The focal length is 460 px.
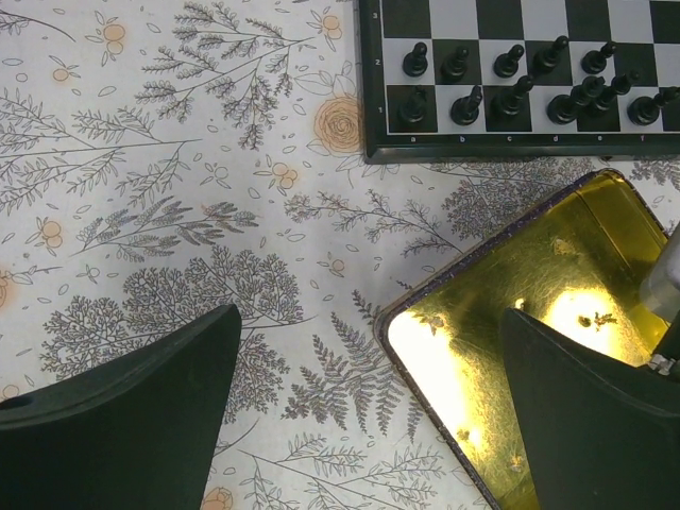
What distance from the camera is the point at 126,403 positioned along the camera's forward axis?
8.4 centimetres

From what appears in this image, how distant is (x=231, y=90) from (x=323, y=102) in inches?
2.36

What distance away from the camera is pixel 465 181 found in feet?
0.991

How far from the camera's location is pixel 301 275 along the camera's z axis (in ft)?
0.959

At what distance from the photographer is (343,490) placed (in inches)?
11.01

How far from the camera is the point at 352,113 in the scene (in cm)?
30.4

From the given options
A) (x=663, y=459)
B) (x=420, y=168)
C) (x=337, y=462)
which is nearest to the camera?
(x=663, y=459)

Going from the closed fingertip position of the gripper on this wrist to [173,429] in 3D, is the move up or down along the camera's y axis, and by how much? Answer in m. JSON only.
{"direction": "down", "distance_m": 0.018}

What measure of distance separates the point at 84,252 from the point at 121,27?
14.6 cm

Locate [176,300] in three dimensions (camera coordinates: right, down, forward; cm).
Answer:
(-9.9, 2.8, 28.9)

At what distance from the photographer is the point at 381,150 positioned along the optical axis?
285mm

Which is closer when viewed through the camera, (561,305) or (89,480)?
(89,480)

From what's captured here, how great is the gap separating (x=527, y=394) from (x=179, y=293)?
0.744 feet

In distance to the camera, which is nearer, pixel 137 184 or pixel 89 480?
pixel 89 480

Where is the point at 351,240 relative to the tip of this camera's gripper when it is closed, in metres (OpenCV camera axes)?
(-0.003, -0.030, 0.147)

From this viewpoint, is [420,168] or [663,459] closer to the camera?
[663,459]

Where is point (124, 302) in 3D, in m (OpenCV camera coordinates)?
(-0.130, 0.029, 0.288)

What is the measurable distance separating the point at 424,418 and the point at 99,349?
0.203m

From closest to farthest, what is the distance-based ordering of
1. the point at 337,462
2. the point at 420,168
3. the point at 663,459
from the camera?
the point at 663,459, the point at 337,462, the point at 420,168

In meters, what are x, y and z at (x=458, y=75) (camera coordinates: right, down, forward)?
(0.076, -0.114, 0.286)

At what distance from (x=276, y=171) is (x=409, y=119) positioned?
9.0 centimetres

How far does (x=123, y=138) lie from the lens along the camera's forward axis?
298 millimetres

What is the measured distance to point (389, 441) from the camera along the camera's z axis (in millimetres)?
283

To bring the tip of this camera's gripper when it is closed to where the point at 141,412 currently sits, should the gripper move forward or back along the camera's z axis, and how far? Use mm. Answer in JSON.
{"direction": "back", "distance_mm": 60}

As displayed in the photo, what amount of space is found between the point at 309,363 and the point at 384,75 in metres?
0.188

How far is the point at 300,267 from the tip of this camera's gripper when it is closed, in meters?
0.149

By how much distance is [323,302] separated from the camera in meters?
0.291
